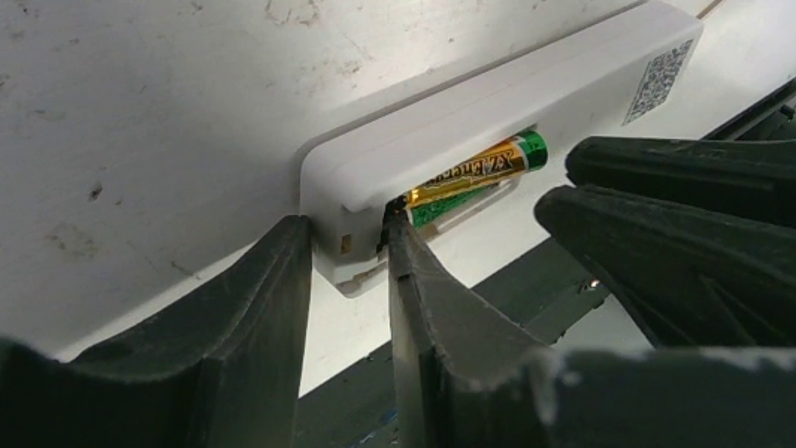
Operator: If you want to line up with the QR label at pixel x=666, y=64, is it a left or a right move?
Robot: right
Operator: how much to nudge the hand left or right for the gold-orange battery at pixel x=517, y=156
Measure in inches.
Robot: right: 1.6 inches
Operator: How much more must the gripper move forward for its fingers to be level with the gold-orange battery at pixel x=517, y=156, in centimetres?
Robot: 2.1 centimetres
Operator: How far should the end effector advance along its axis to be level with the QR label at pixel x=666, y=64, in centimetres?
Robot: 7.3 centimetres
